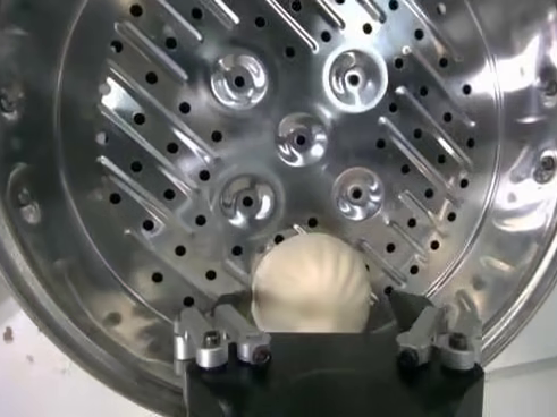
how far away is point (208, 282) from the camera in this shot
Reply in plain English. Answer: The depth is 253 millimeters.
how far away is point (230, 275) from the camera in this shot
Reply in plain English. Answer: The depth is 253 millimeters.
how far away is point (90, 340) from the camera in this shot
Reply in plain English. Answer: The depth is 171 millimeters.
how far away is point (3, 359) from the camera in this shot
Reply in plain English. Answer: The depth is 378 millimeters.
